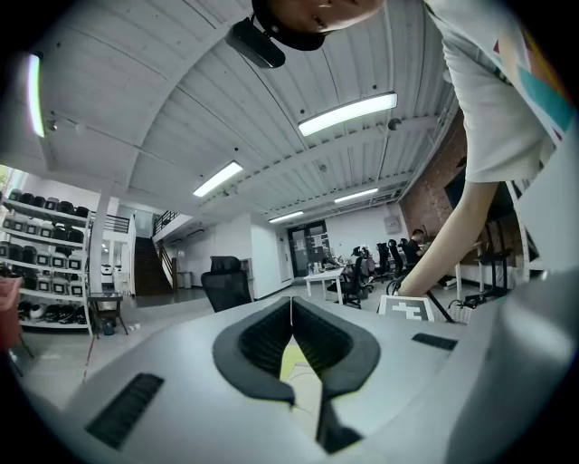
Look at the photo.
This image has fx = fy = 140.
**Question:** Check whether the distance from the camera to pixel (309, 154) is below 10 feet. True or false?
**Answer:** true

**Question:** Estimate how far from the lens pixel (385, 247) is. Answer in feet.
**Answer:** 12.5

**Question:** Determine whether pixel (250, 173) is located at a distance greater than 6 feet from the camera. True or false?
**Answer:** true

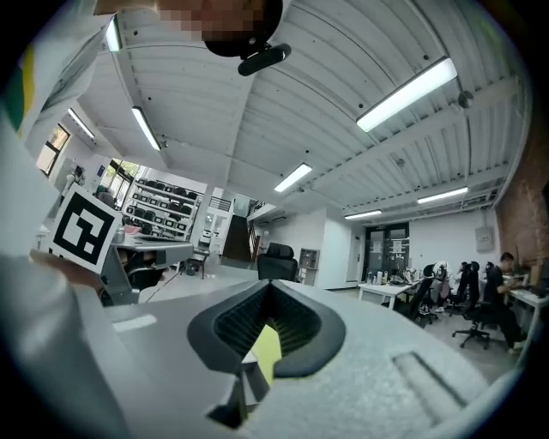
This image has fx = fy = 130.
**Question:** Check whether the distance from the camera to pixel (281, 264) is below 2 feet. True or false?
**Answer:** false

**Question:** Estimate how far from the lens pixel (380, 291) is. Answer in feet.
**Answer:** 4.2

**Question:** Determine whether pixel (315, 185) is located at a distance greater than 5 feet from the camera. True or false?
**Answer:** true

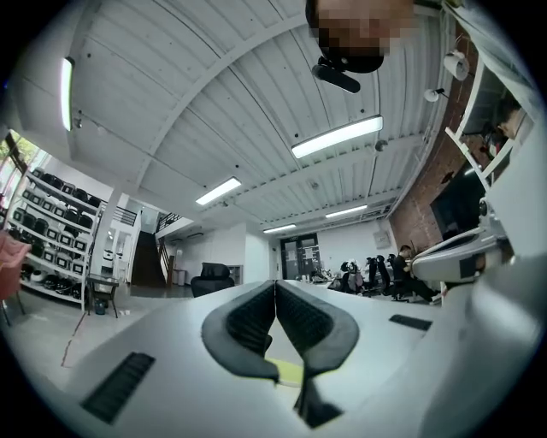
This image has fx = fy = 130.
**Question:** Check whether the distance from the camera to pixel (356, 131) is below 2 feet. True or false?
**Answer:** false

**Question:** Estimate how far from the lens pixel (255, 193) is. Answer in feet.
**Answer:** 8.9

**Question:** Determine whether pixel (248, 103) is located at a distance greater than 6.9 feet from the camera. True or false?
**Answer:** false

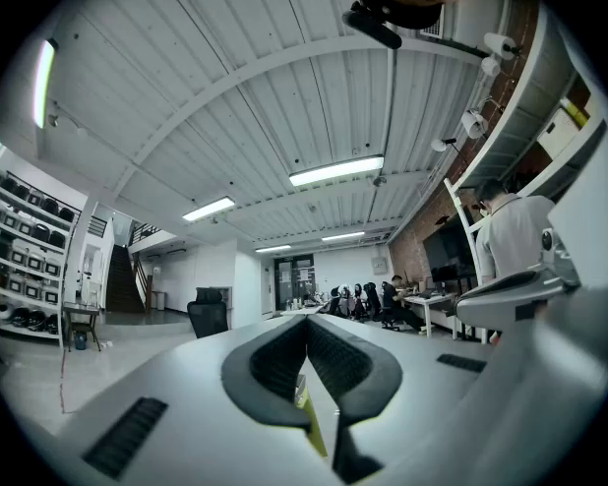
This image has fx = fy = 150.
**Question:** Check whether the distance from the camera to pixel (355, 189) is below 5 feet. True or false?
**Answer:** false

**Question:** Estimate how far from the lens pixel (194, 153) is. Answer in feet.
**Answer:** 5.0

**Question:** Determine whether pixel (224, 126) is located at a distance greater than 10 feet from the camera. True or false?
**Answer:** false

